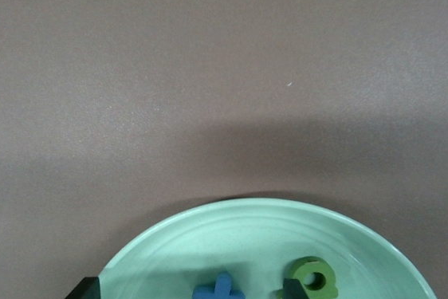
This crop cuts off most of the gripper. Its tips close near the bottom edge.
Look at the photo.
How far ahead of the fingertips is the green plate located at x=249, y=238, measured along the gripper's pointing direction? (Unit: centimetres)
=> Around 1.2 centimetres.
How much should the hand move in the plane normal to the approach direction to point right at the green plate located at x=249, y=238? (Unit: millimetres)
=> Right: 32 millimetres, then up: 28 millimetres.
